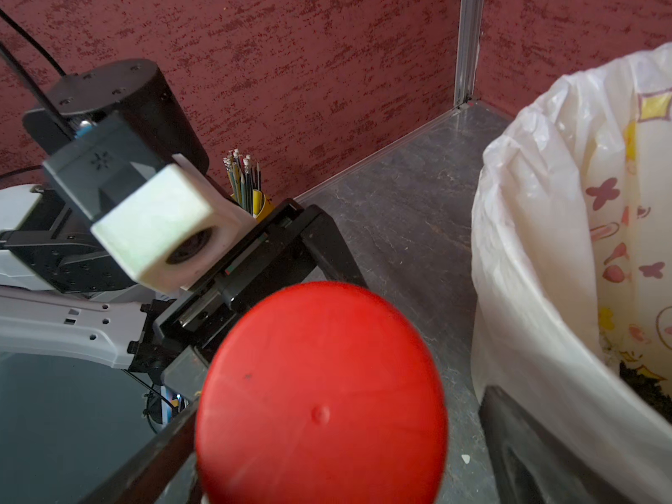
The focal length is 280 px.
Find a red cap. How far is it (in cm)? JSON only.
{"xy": [323, 421], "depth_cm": 6.7}
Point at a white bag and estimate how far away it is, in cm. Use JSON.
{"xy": [623, 163], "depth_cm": 20.5}
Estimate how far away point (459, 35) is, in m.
0.64
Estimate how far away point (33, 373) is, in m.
0.53
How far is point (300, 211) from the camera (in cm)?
17.3
